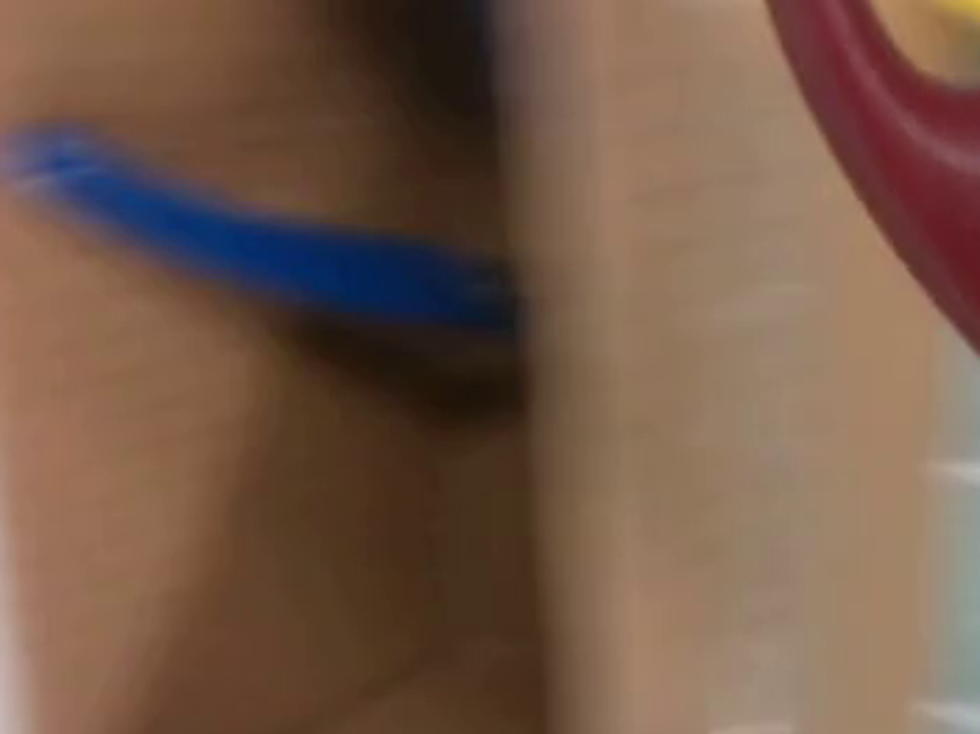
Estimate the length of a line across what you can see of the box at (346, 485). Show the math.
Physical span: about 14.6 cm
Edge pixels: (2, 526), (936, 417)
Span in the image = sqrt((936 - 2)^2 + (526 - 417)^2) = 940 px
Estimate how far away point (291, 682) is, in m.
0.31
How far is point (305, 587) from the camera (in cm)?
30.5
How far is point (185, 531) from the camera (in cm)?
27.7
